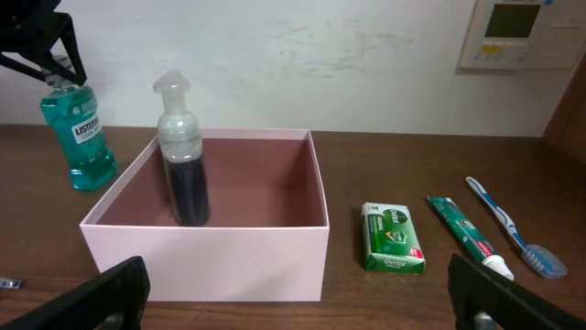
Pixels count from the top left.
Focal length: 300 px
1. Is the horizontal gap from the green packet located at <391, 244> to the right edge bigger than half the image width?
No
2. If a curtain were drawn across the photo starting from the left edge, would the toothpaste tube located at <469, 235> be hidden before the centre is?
No
